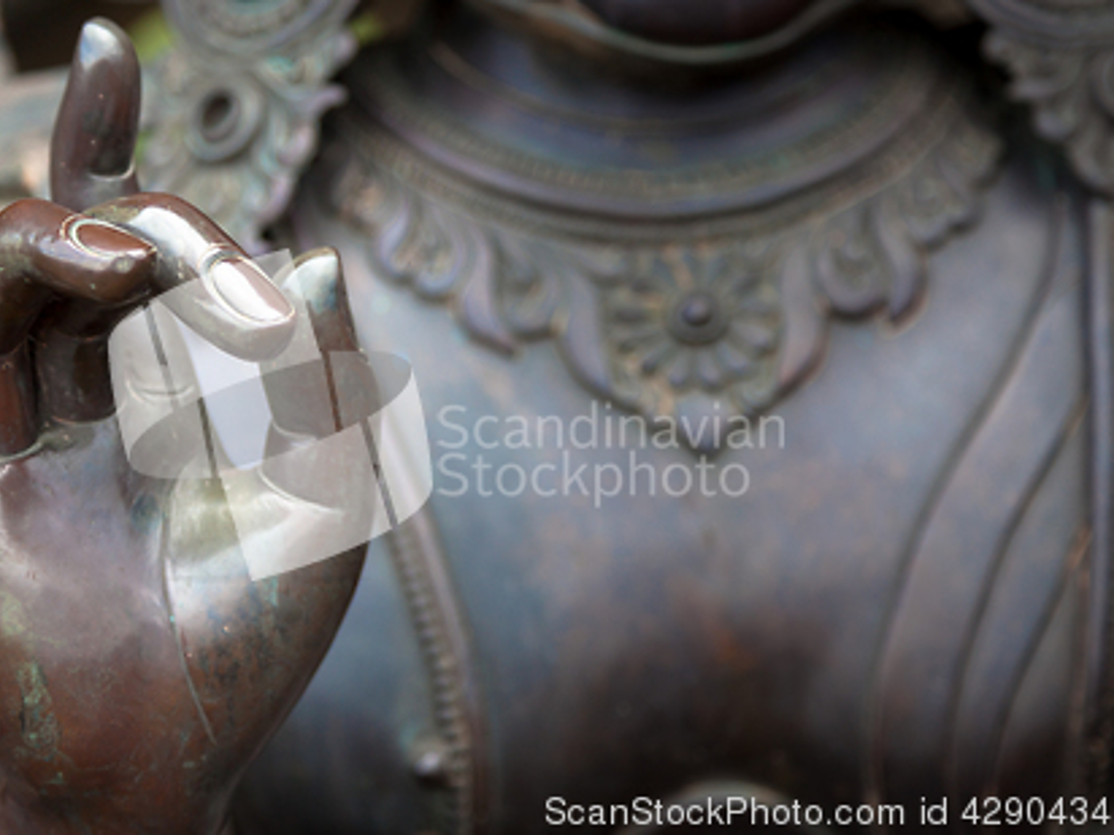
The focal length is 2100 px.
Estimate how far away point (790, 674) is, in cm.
83.2
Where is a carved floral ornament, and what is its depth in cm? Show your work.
Position in the image: (682, 282)
Edge pixels: (390, 276), (926, 266)
Span in the image = √((926 − 390)² + (276 − 266)²) = 536 px
True span ≈ 22.0 cm
Distance = focal length × true span ÷ span in the image = 2100 × 22.0 ÷ 536 = 86.2 cm
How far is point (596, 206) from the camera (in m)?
0.866
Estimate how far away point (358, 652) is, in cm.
82.9
